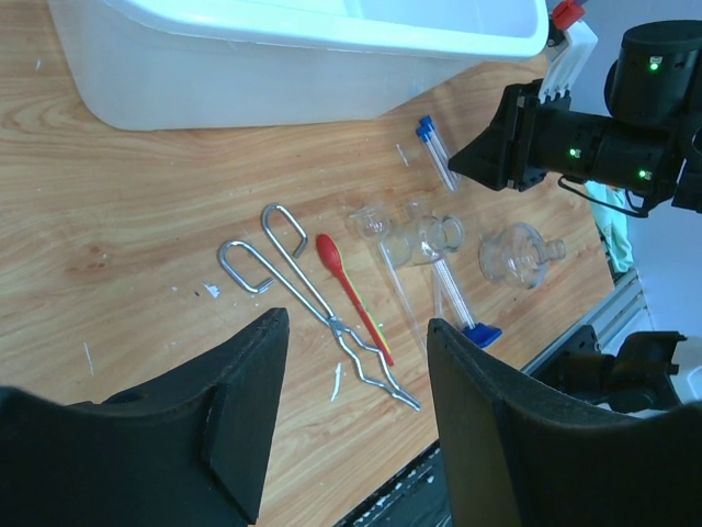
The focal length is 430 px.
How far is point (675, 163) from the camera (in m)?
0.33
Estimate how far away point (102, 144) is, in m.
0.30
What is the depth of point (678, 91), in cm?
30.4
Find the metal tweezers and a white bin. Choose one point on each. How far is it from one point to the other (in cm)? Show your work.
Metal tweezers: pixel (340, 329), depth ≈ 39.2 cm
White bin: pixel (157, 65), depth ≈ 22.2 cm
Gap across the image ≈ 18.6 cm
Depth gap = 39.2 - 22.2 = 17.0 cm
Total distance = √(gap across the image² + depth gap²) = √(18.6² + 17.0²) = 25.2 cm
